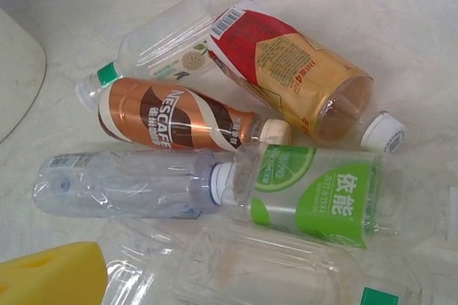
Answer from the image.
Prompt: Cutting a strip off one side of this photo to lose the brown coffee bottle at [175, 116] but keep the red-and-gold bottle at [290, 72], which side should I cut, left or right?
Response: Left.

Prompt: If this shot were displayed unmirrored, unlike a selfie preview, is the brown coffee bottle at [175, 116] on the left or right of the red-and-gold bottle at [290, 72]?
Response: Left.

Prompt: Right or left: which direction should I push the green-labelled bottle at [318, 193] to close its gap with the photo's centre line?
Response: Left.

